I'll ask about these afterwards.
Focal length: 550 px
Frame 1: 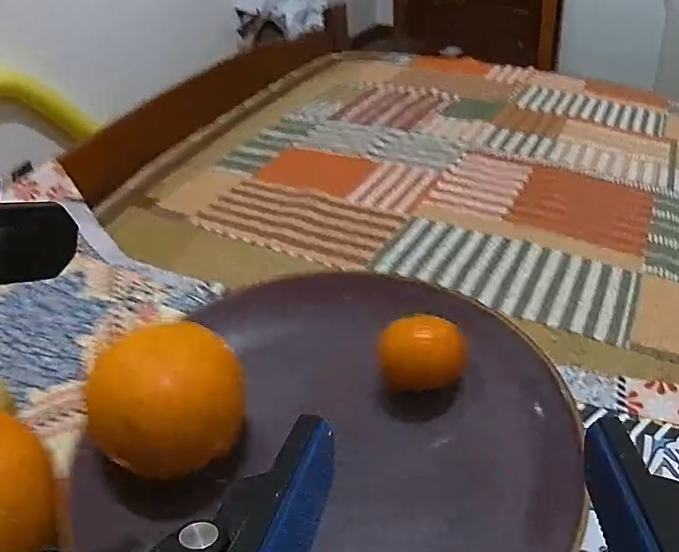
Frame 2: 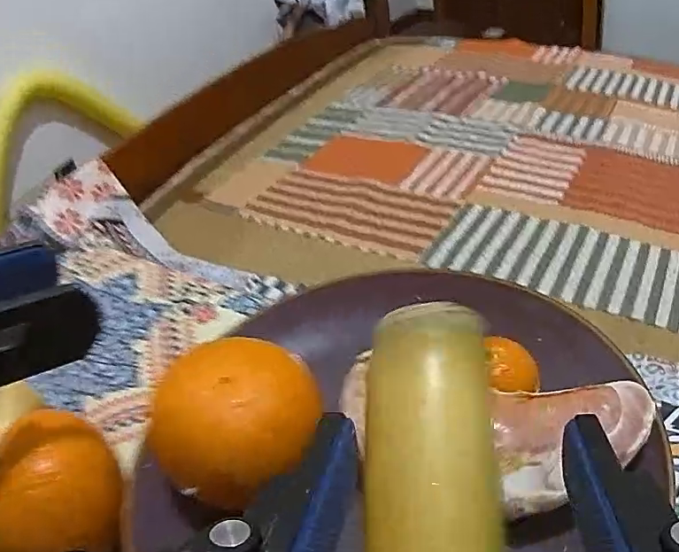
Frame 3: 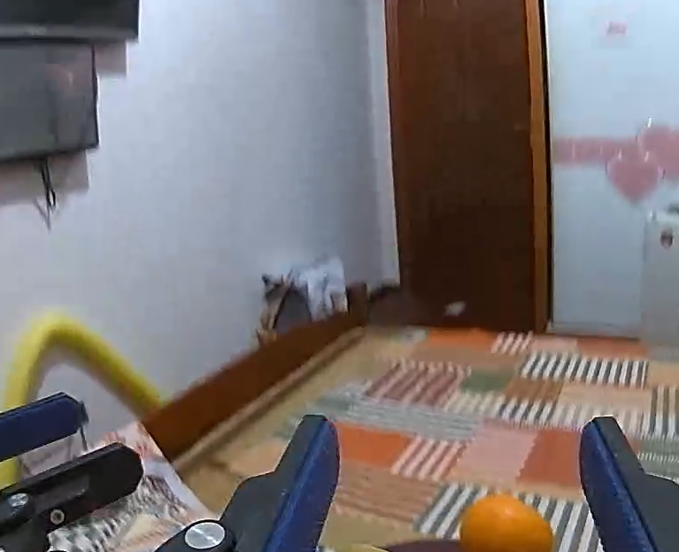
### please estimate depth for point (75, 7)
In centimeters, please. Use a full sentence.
The camera's distance to point (75, 7) comes out to 123.6 cm.

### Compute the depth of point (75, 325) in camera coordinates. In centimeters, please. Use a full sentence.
From where the picture was taken, point (75, 325) is about 139.0 cm away.

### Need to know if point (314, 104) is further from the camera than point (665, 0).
yep

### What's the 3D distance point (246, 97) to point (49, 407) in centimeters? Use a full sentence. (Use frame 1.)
As the crow flies, point (246, 97) to point (49, 407) is 92.7 cm.

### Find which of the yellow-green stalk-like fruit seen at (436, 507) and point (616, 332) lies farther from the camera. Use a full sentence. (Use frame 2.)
Of the yellow-green stalk-like fruit seen at (436, 507) and point (616, 332), the more remote from the camera is point (616, 332).

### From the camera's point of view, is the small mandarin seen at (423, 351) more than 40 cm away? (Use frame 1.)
nope

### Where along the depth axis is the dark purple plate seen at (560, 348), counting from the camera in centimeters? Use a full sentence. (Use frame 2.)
By my estimate, the dark purple plate seen at (560, 348) is 20.3 cm from the camera.

